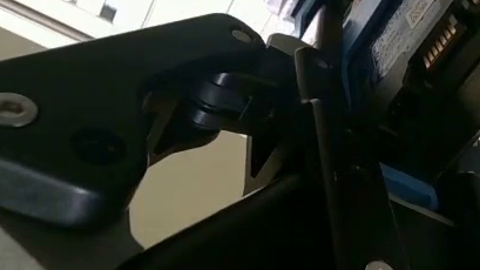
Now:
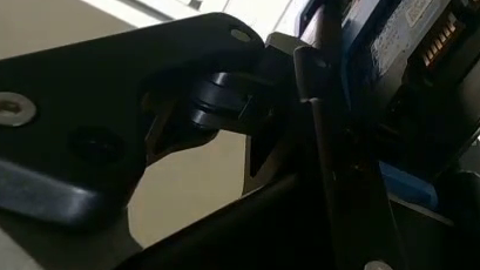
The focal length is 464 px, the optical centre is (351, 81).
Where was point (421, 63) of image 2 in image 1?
moved
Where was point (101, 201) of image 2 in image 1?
on the gripper
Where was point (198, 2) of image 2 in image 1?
hidden
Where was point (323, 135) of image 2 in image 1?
on the gripper
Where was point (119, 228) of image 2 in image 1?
on the gripper
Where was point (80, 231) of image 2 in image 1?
on the gripper
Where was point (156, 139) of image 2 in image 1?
on the gripper
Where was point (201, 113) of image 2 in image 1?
on the gripper
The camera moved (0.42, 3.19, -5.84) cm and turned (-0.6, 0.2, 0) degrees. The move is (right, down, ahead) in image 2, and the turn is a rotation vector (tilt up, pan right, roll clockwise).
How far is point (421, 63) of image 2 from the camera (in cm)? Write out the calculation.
In image 1: it moved, so can't triangulate
Depth by eye ≈ 10.4 cm
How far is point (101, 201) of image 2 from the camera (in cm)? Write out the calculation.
In image 1: it moves with the camera, so can't triangulate
Depth by eye ≈ 6.0 cm
